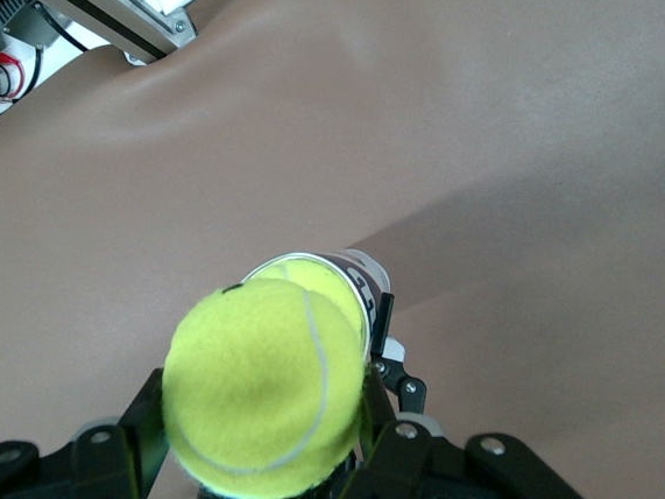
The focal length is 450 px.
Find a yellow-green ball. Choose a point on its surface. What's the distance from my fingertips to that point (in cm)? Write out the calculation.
Where the fingertips would meet: at (265, 385), depth ≈ 16.4 cm
Yellow-green ball: at (264, 371), depth ≈ 12.6 cm
Ahead = object depth − fingertip depth = 12.6 − 16.4 = -3.8 cm
Right of the fingertips ≈ 0.2 cm
Down from the fingertips ≈ -1.8 cm
Total distance = √(ahead² + right² + down²) = √((-3.8)² + 0.2² + (-1.8)²) = 4.2 cm
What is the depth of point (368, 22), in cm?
42.4
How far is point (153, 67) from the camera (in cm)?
46.1
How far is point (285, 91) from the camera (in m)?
0.441
